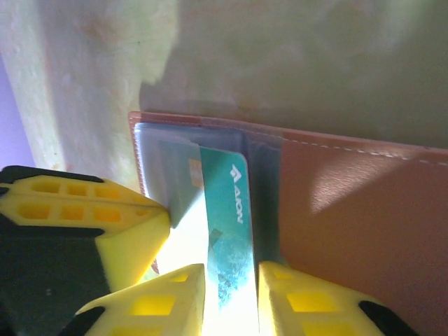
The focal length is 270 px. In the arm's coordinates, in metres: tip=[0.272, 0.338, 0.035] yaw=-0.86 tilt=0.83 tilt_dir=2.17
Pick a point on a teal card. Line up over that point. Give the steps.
Teal card: at (228, 210)
Spot straight below the gripper: (245, 265)
Error right in the picture ≈ -0.009 m
Error up in the picture ≈ 0.019 m
Picture right, in the arm's axes = (cos(yaw), sin(yaw)) = (cos(-0.86), sin(-0.86)) = (0.652, -0.758)
Picture up, in the arm's axes = (-sin(yaw), cos(yaw)) = (0.758, 0.652)
Move = error right × picture right + error up × picture up = -0.009 × (0.652, -0.758) + 0.019 × (0.758, 0.652) = (0.009, 0.019) m
Goal = tip + move = (0.272, 0.338) + (0.009, 0.019) = (0.281, 0.357) m
Distance to move = √(0.009² + 0.019²) = 0.021 m
Already lined up (within 0.02 m)? 0.021 ≥ 0.02, so no
